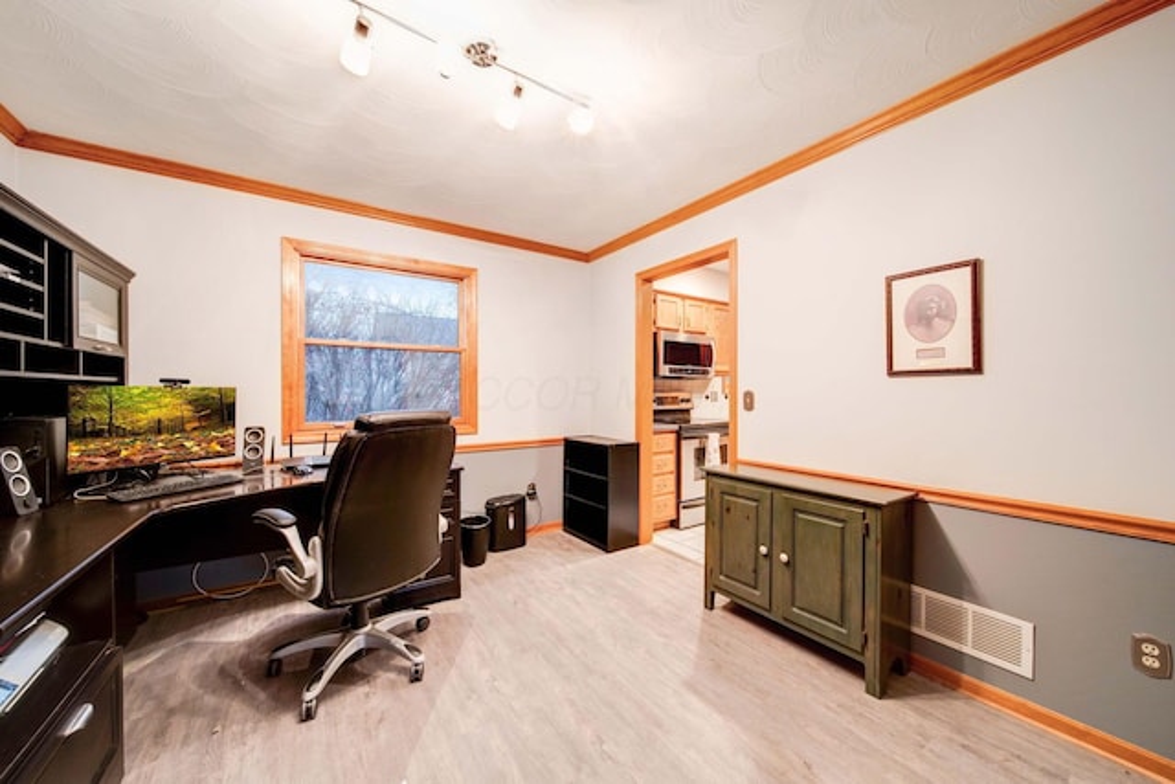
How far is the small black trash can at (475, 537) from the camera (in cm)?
320.5
